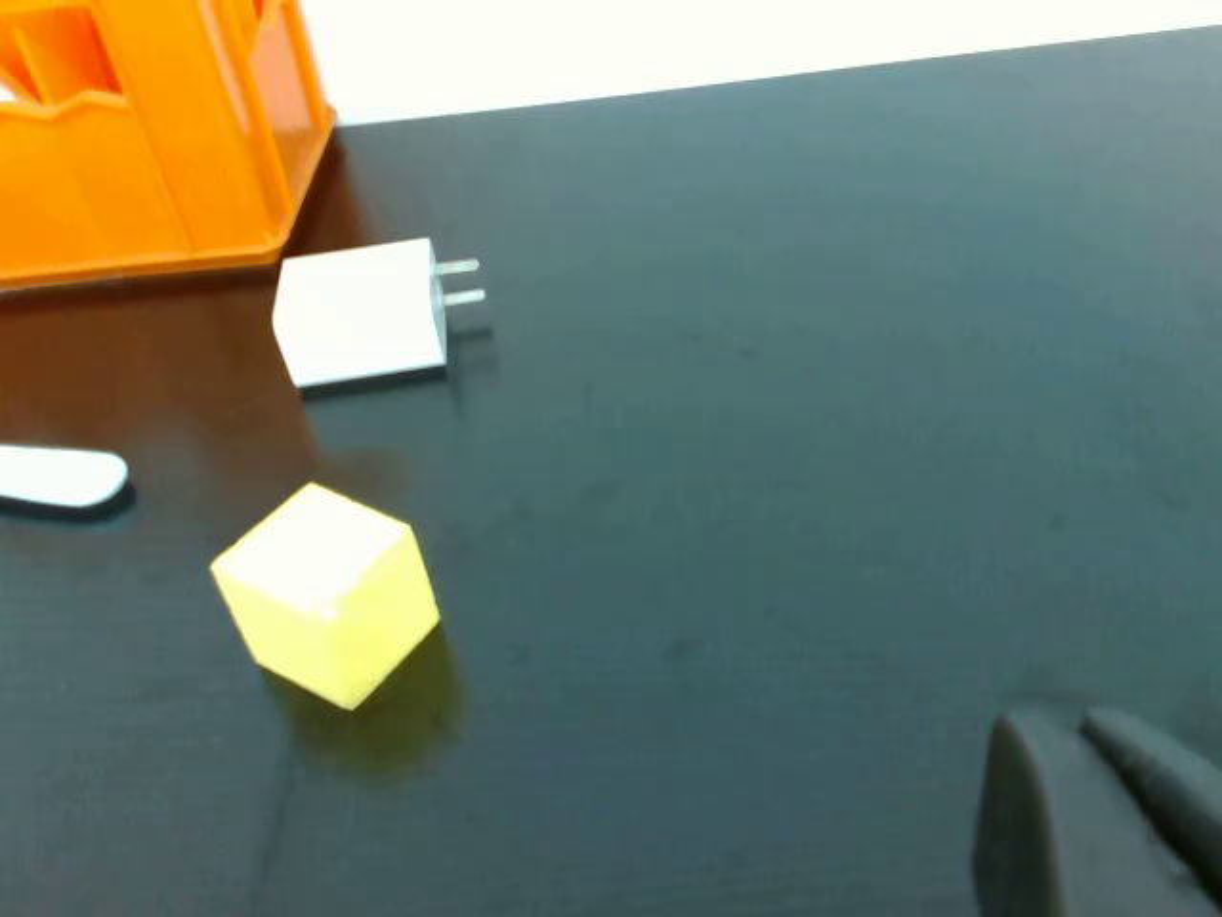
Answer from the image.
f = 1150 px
[request] Tell me the distance from the viewpoint to the cube near (x=325, y=583). A rough figure will do.
[reply] ~27 centimeters
[request] How about the cube near (x=325, y=583), does it exceed 3 centimeters across? True or false?
[reply] true
